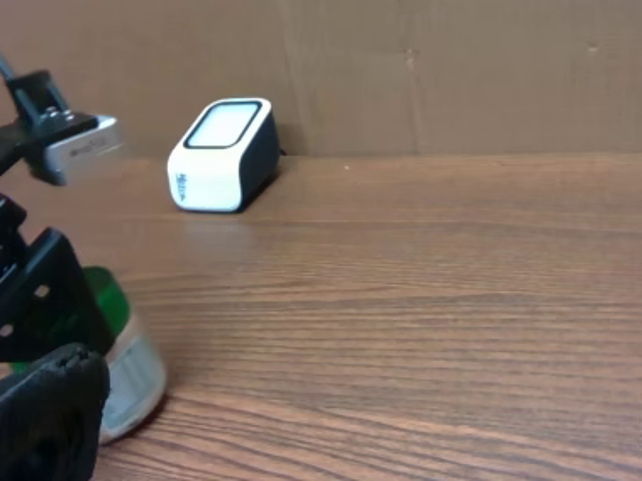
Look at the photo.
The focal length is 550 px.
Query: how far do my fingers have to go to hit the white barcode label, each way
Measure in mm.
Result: Left 148 mm, down 172 mm, forward 170 mm.
